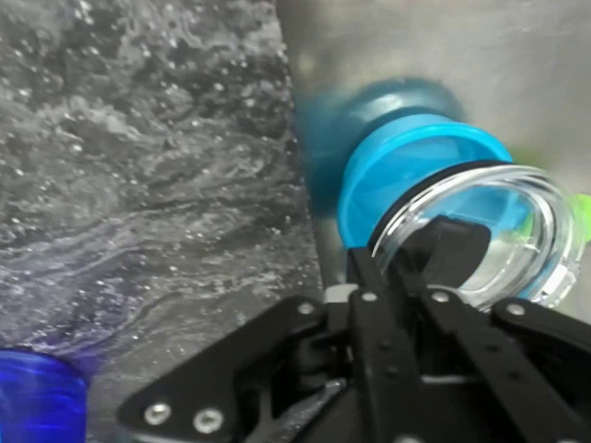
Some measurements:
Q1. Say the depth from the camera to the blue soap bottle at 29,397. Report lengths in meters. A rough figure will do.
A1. 0.20 m

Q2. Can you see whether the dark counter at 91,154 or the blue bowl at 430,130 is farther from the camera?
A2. the blue bowl

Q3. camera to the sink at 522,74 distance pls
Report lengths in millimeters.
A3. 293 mm

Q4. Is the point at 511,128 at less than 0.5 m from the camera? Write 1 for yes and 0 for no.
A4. 1

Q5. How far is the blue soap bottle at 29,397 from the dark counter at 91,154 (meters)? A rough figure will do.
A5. 0.12 m

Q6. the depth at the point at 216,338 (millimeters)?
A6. 216 mm

